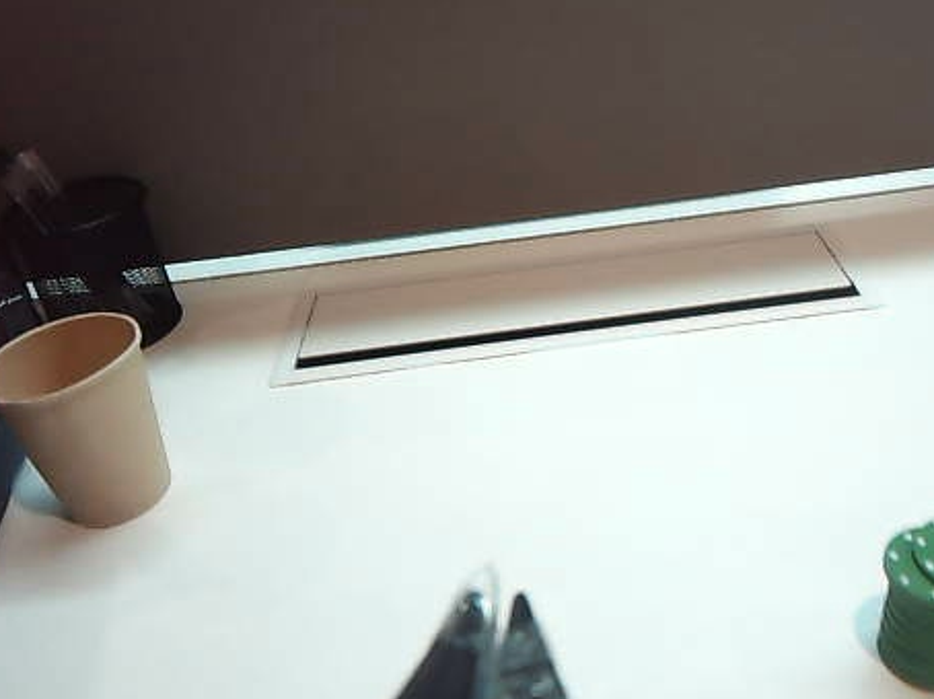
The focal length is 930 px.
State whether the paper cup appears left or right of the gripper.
Left

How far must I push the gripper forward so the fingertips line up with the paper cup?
291mm

